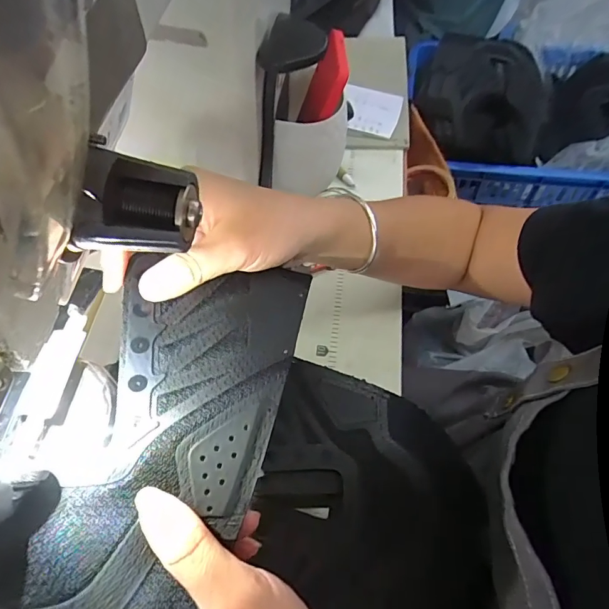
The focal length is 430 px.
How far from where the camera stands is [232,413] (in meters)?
0.200

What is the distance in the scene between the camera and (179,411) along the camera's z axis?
7.87 inches

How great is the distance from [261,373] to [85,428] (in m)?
0.081

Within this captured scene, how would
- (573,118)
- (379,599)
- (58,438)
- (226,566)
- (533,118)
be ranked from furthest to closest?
(573,118) > (533,118) > (379,599) > (58,438) > (226,566)

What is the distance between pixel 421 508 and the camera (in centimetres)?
30.9

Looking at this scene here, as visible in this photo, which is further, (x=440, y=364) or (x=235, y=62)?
(x=440, y=364)

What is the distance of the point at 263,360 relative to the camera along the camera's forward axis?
0.217 m

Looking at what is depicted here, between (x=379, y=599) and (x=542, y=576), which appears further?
(x=379, y=599)

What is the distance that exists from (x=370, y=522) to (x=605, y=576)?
0.482 ft

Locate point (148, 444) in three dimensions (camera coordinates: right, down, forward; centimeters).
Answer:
(-6.9, 6.2, 19.3)

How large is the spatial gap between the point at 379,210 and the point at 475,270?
97mm

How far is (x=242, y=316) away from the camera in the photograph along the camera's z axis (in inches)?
9.08

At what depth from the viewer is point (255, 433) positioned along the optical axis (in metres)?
0.197

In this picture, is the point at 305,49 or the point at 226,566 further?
the point at 305,49

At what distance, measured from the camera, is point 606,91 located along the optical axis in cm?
89.6

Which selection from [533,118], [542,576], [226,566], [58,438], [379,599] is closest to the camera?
[226,566]

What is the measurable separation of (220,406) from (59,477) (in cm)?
7.1

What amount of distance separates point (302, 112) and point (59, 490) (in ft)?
1.457

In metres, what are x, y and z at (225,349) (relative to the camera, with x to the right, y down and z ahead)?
(-0.040, 0.023, 0.219)

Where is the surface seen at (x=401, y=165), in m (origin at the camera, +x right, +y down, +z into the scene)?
(0.122, -0.175, 0.546)

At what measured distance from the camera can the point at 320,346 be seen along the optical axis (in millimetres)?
414

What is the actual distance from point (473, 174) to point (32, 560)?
31.27 inches

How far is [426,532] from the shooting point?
300mm
